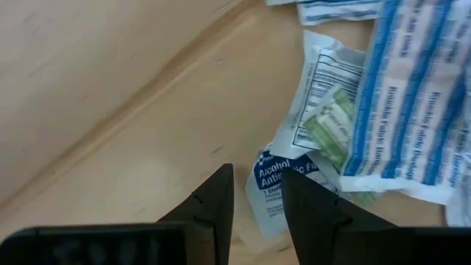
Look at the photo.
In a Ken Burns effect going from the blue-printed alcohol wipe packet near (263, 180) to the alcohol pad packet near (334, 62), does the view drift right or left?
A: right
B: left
A
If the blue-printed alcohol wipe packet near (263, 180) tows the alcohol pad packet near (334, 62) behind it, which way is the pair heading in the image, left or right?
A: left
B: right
A
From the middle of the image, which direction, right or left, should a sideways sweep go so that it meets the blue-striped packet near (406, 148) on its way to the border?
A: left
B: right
B
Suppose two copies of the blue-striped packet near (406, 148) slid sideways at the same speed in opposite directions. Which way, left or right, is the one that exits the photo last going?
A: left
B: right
A
